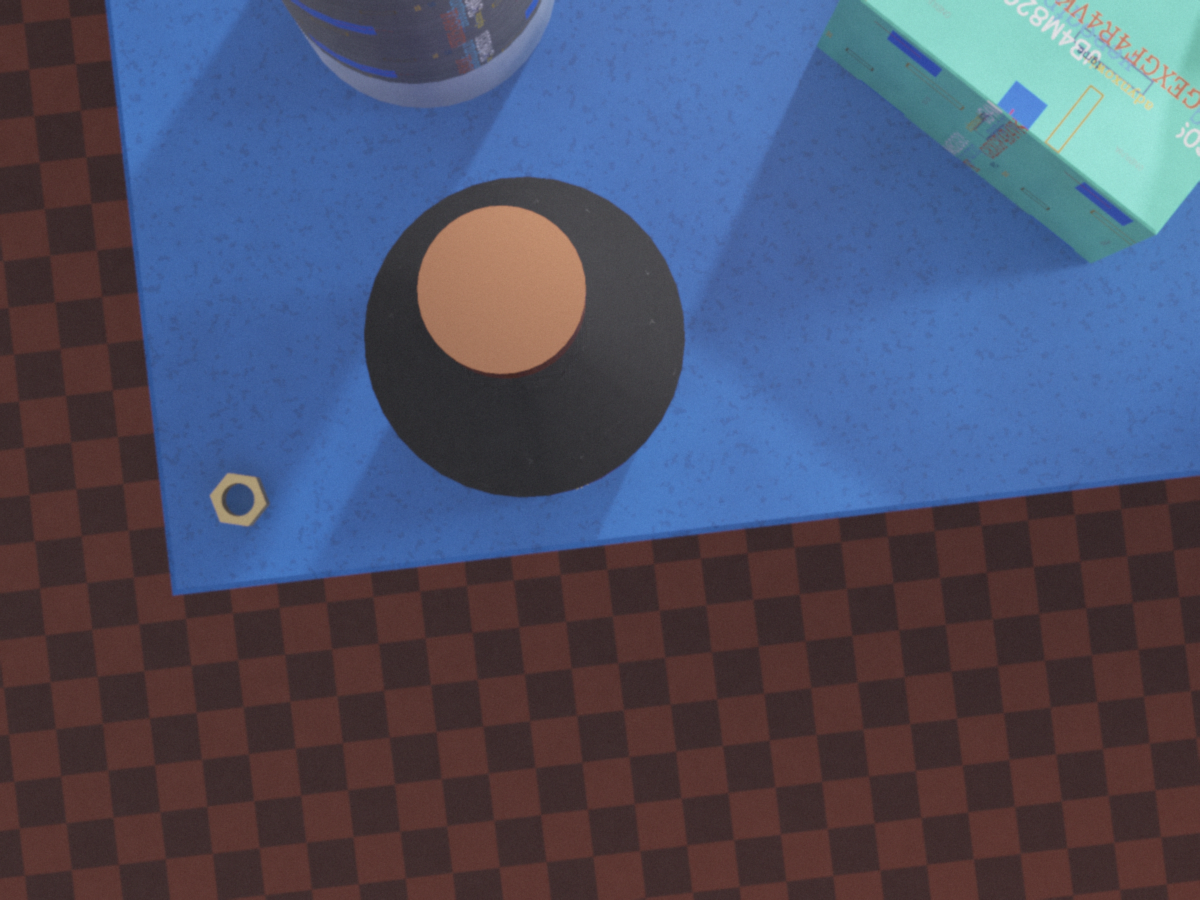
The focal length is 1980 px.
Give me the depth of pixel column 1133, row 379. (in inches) 25.8
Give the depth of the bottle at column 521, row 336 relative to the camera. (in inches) 13.9
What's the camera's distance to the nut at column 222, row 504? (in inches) 25.4
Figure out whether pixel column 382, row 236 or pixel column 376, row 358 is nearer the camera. pixel column 376, row 358
